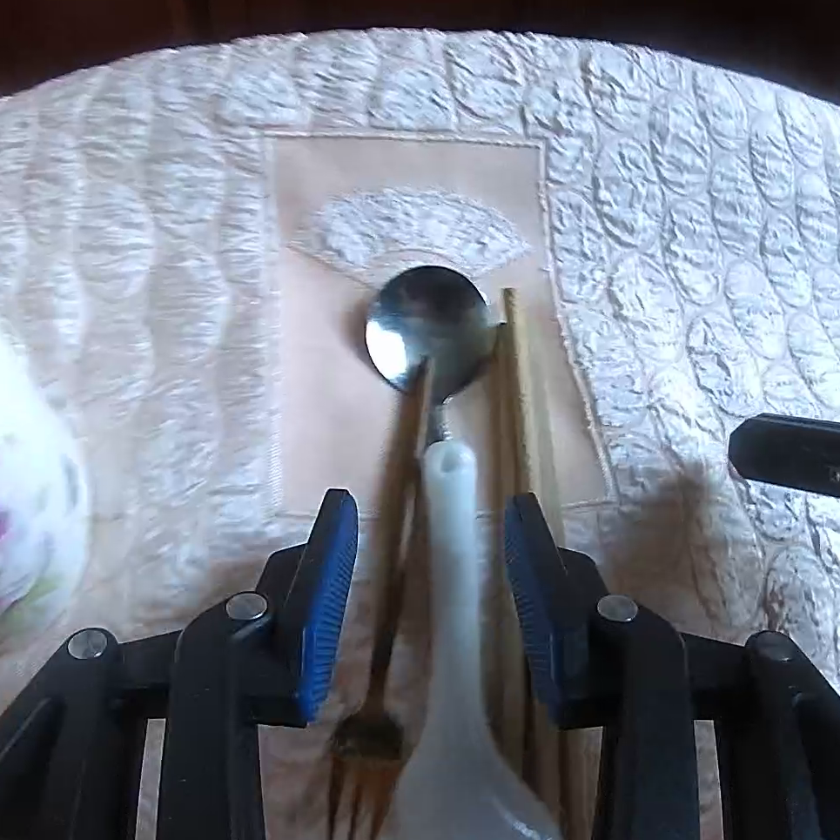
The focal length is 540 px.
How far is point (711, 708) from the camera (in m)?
0.06
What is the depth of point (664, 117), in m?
0.19
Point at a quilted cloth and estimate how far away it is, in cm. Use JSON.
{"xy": [747, 246], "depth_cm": 20.0}
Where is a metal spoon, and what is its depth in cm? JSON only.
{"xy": [433, 313], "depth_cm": 16.8}
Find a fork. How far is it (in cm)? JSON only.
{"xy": [365, 746], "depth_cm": 11.8}
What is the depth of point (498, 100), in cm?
18.1
